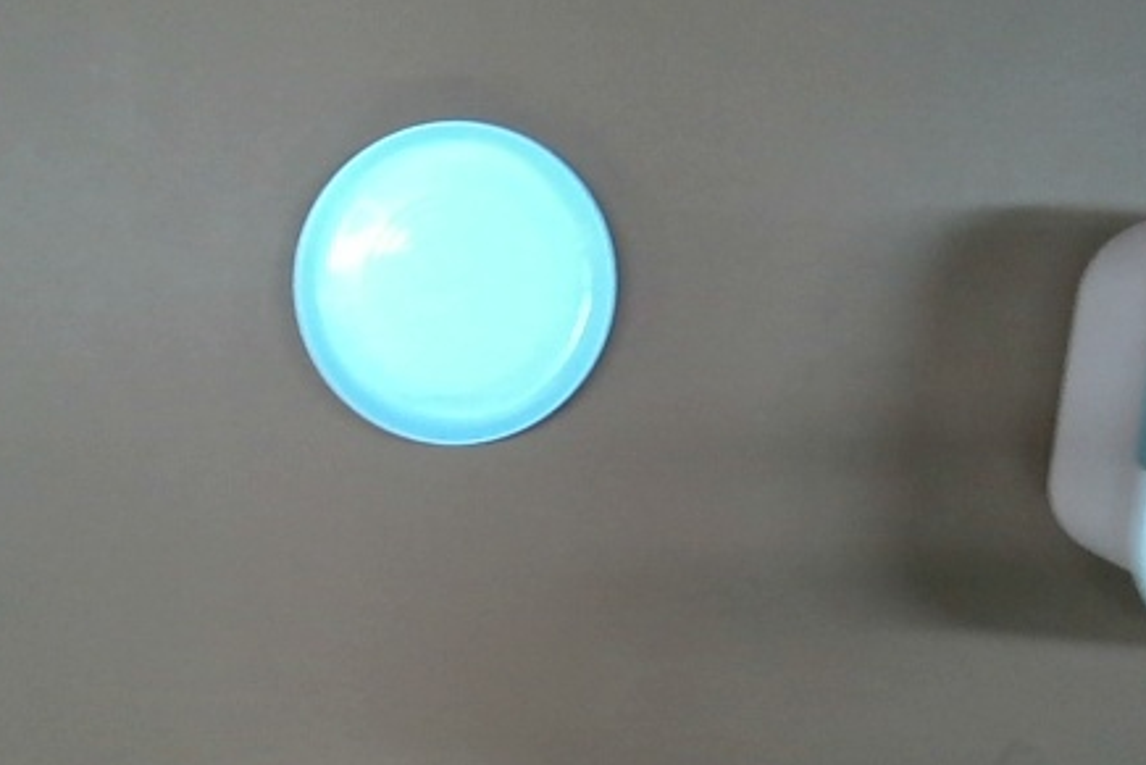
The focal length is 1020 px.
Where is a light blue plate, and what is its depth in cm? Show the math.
Pixel: (456, 285)
Edges: (293, 283), (616, 283)
Size in pixels = 616 − 293 = 323 px
Actual size ≈ 18.8 cm
Depth = focal length × actual size / size in pixels = 1020 × 18.8 / 323 = 59.4 cm
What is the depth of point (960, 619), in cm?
63.0
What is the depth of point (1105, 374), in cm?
54.1
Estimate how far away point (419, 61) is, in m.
0.59
